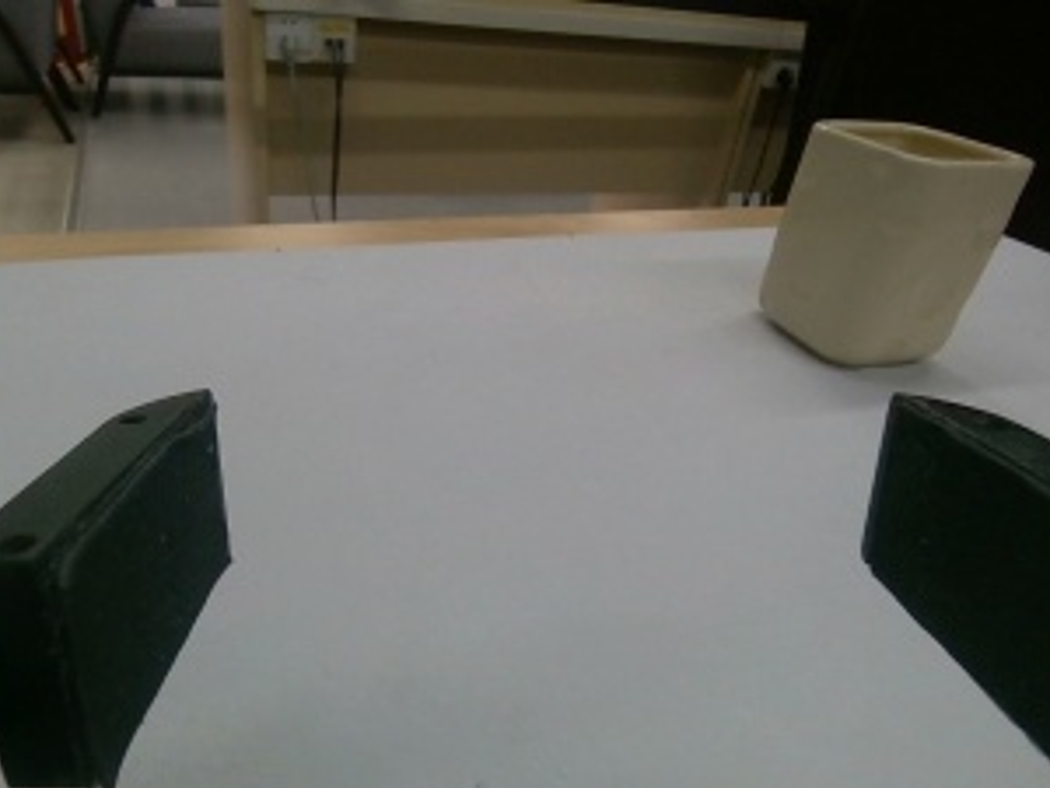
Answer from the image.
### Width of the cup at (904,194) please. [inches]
around 3.8 inches

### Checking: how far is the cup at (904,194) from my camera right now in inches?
around 13.6 inches

